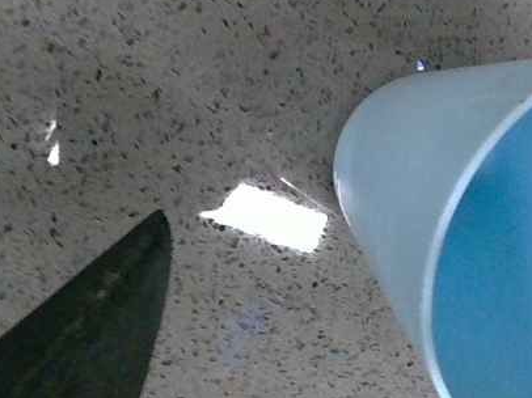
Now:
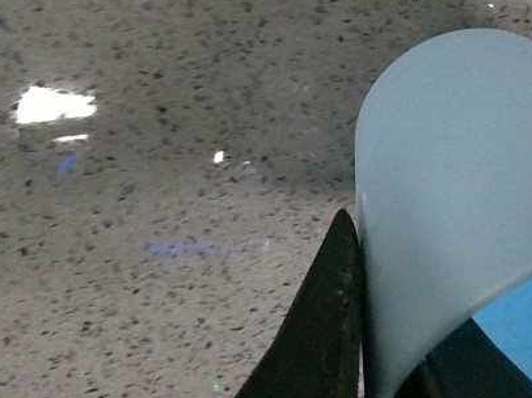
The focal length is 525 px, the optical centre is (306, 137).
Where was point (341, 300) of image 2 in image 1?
on the gripper
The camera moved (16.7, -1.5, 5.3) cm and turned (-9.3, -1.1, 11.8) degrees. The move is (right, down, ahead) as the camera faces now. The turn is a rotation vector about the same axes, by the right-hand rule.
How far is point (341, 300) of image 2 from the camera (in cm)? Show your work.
Same point in image 1: it moves with the camera, so can't triangulate
Estimated depth ≈ 7.4 cm
